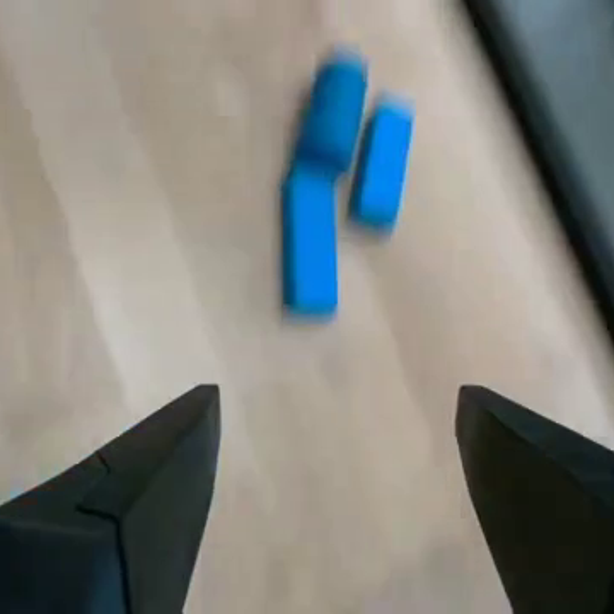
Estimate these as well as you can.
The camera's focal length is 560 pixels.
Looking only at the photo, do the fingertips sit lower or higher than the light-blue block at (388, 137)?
lower
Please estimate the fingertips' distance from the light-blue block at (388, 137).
roughly 238 millimetres
